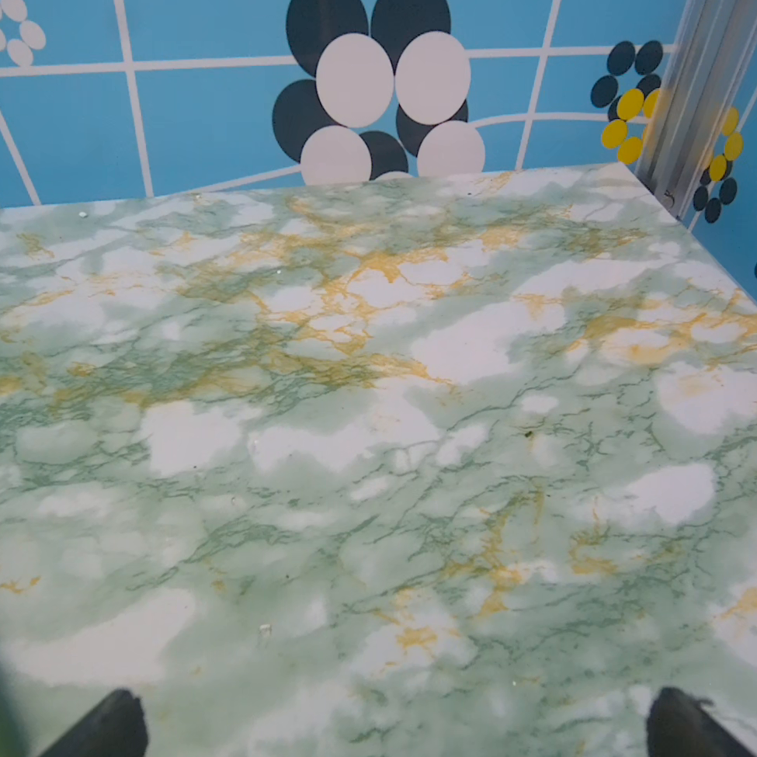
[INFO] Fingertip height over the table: 2.9 inches.
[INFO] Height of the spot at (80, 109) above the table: 1.7 inches.
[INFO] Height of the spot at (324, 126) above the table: 1.0 inches.
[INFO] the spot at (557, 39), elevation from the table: 2.8 inches.
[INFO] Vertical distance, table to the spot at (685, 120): 1.0 inches.
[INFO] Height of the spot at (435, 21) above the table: 3.3 inches.
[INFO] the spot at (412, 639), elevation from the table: 0.0 inches.
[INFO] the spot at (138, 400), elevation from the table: 0.0 inches.
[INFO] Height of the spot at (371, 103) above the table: 1.5 inches.
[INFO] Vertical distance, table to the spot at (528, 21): 3.2 inches.
